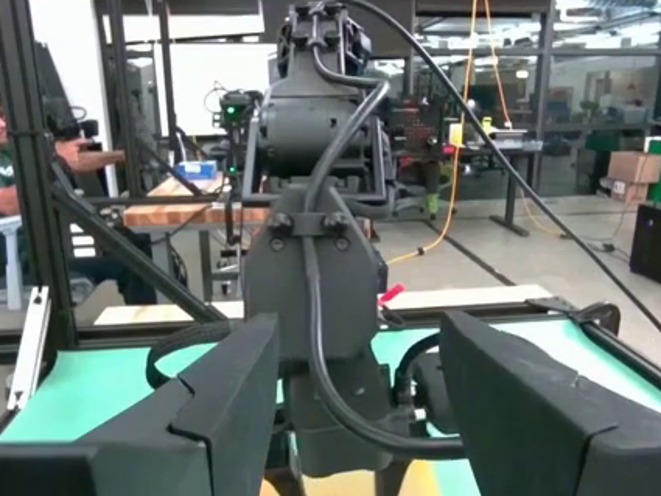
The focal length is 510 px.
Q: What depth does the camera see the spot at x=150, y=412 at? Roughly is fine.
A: 6 centimetres
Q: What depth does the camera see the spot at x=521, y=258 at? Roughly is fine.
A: 344 centimetres
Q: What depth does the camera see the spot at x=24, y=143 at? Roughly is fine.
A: 57 centimetres
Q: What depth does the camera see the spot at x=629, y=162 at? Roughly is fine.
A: 479 centimetres
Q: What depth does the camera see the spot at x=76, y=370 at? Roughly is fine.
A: 61 centimetres
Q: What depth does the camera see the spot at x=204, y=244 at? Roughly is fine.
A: 236 centimetres
